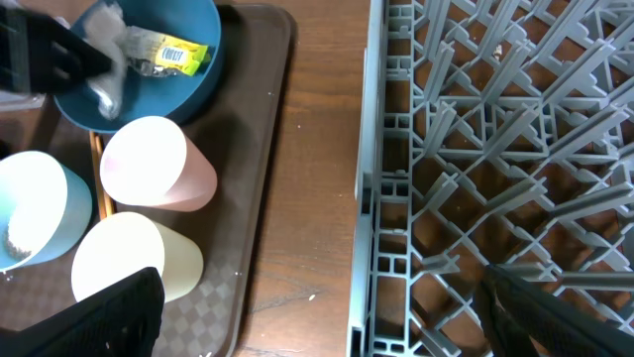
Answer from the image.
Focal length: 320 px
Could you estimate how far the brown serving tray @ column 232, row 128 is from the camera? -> 13.9 inches
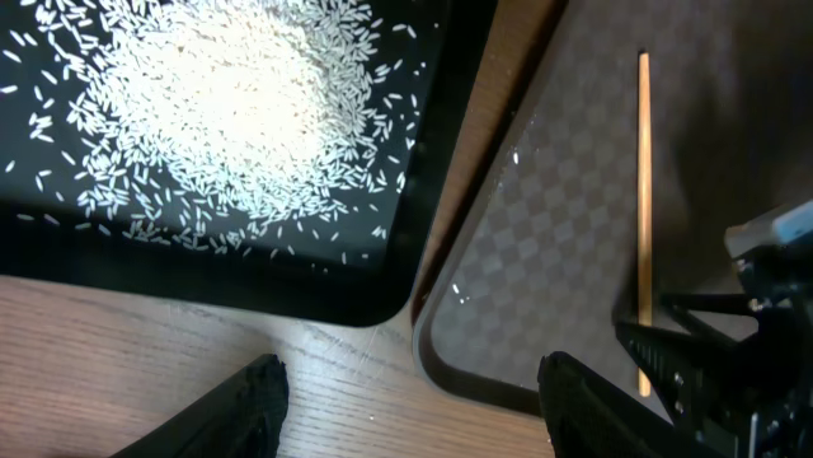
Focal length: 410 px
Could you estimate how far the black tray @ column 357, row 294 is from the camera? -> 9.2 inches
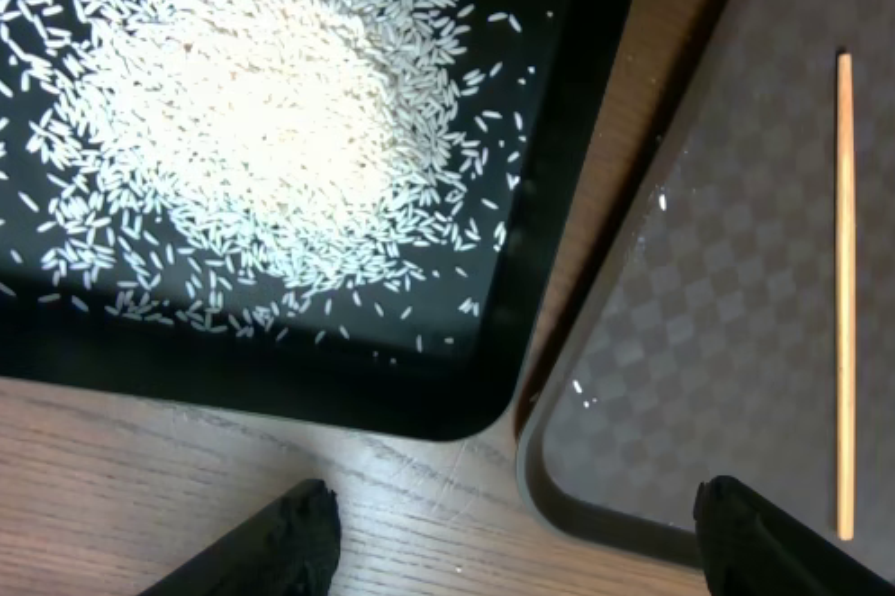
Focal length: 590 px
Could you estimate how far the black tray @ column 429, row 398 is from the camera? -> 9.1 inches
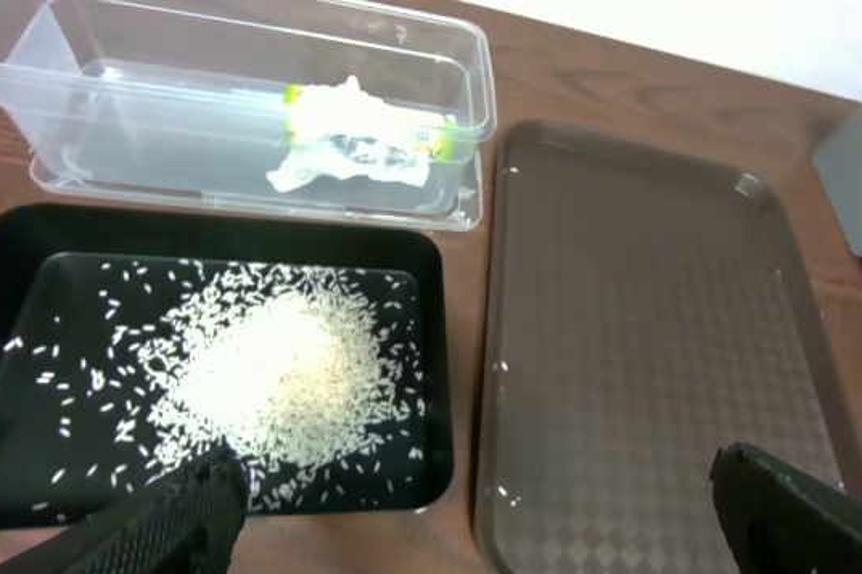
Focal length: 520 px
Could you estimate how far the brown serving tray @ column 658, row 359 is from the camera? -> 16.1 inches
